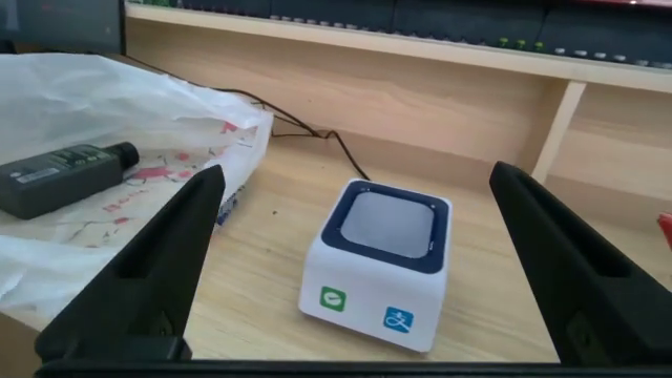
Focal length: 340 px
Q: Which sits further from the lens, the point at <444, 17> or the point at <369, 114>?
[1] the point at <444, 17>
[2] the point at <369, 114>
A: 1
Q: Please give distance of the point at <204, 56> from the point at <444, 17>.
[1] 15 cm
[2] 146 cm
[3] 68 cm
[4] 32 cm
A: 2
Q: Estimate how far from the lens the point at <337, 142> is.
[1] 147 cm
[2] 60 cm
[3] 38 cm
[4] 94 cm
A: 2
